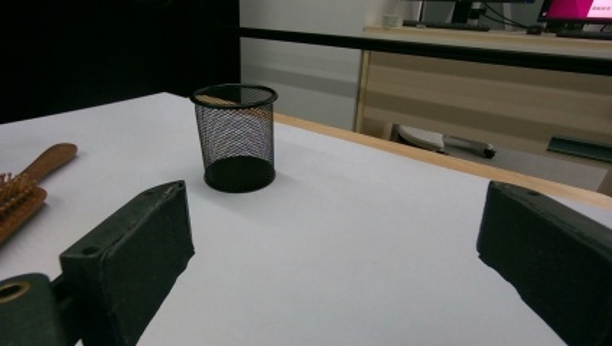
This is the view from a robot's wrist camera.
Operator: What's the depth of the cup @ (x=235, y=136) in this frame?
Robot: Approx. 31 centimeters.
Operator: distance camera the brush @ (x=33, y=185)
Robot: Approx. 30 centimeters.
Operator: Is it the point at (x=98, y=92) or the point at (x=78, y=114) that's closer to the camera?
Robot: The point at (x=78, y=114).
